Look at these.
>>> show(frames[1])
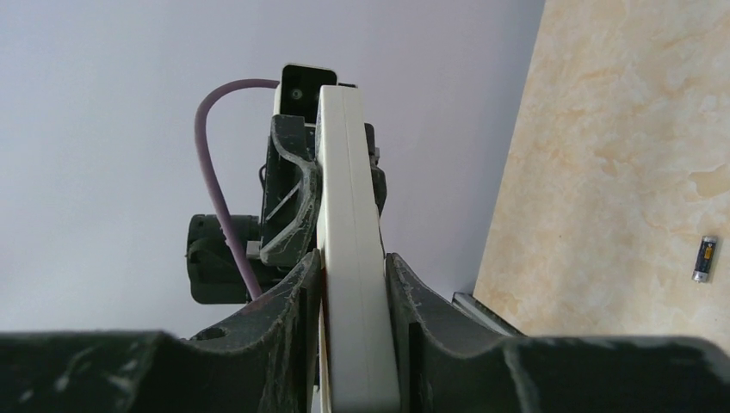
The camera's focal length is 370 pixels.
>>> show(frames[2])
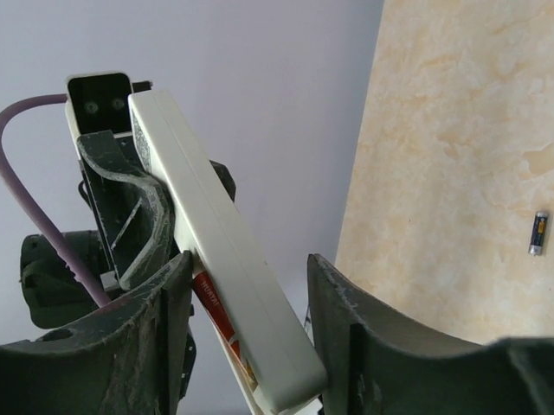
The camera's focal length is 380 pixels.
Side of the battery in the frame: right.
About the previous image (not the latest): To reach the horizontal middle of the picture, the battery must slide left.
